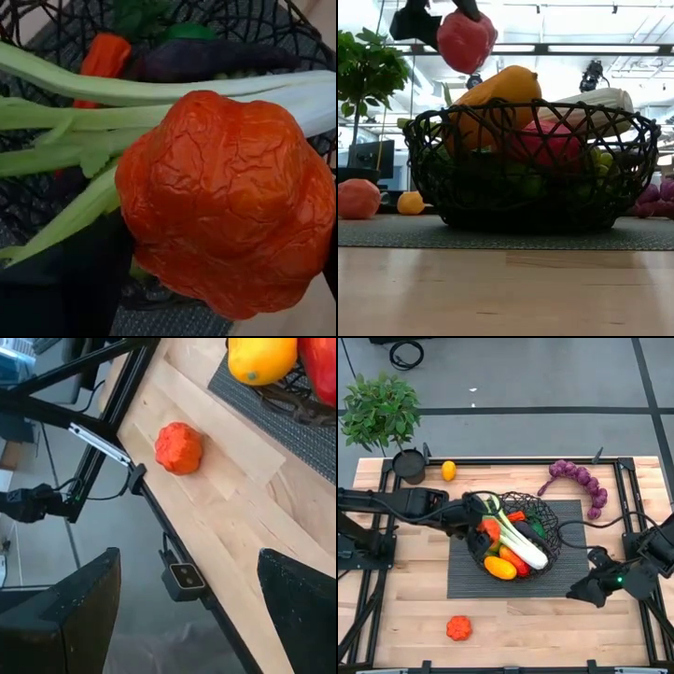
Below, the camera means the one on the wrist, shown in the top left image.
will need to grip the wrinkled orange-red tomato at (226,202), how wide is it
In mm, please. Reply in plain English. Measured across, the wrinkled orange-red tomato at (226,202) comes to 67 mm.
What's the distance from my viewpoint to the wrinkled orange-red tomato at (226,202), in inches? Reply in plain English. The distance from the camera to the wrinkled orange-red tomato at (226,202) is 2.9 in.
